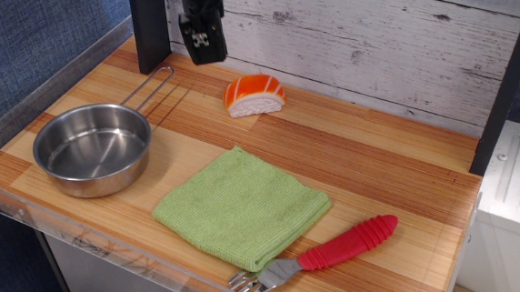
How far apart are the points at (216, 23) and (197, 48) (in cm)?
3.6
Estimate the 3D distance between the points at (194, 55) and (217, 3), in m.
0.070
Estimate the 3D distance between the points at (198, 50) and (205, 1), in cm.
5.2
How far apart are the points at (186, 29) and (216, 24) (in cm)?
2.2
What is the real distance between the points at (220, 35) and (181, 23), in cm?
3.0
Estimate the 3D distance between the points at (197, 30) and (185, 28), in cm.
1.2
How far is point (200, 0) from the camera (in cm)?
37.5
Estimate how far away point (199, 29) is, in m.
0.382
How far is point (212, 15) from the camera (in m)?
0.386
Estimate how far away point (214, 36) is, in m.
0.397
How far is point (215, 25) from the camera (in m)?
0.389
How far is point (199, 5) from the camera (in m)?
0.371
